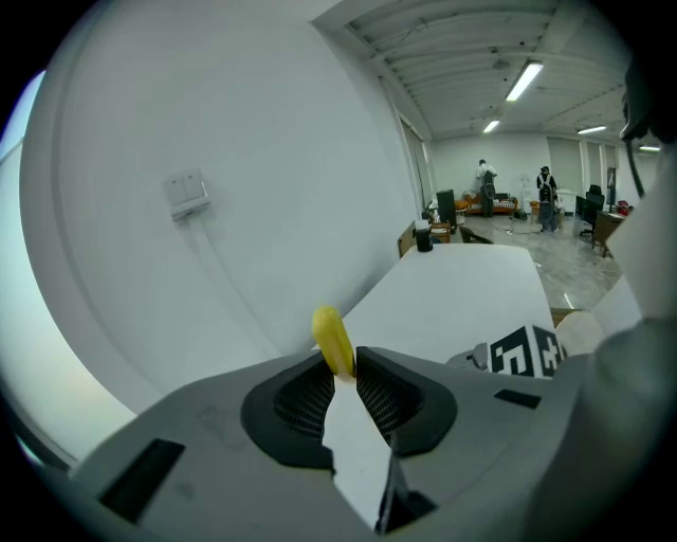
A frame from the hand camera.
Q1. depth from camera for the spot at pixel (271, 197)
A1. I'd say 15.1 in.

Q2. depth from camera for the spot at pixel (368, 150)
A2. I'd say 30.7 in.

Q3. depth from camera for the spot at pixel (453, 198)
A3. I'd say 115.0 in.

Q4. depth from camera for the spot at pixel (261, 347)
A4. I'd say 14.8 in.

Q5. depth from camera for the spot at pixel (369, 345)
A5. I'd say 15.4 in.

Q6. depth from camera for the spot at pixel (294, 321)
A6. I'd say 18.0 in.

